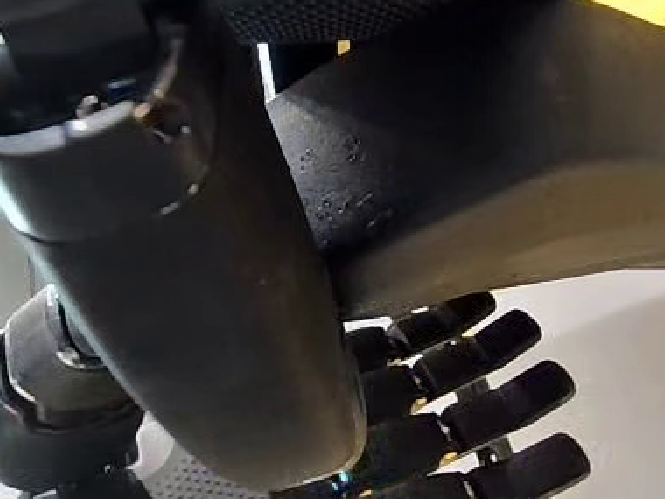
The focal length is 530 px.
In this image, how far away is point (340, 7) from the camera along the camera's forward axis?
6.6 centimetres

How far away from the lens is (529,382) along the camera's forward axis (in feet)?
0.676

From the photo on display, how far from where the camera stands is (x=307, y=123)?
0.099m

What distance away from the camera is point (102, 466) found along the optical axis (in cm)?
16.8

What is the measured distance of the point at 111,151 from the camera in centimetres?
5.5

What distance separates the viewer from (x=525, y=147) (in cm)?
7.9

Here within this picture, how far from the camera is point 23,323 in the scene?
0.431ft

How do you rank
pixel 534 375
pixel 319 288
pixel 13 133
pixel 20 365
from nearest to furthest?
pixel 13 133
pixel 319 288
pixel 20 365
pixel 534 375

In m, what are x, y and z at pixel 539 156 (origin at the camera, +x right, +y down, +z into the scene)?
(0.031, -0.014, 0.078)

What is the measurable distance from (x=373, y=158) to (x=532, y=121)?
26mm

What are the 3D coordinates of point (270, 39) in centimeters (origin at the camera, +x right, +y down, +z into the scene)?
(-0.9, -2.9, 7.3)

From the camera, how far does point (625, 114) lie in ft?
0.278

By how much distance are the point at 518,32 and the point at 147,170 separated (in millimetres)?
60

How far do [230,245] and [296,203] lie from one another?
14 mm

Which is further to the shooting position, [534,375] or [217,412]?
[534,375]

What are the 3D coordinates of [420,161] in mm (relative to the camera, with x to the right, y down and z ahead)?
(15, -15, 86)

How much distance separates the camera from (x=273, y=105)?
0.333 ft

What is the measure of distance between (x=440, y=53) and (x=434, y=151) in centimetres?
1.6

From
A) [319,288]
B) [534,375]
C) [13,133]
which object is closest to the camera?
[13,133]

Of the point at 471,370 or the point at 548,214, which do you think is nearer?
the point at 548,214

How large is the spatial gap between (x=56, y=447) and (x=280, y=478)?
3.42 inches

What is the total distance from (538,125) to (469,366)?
152mm
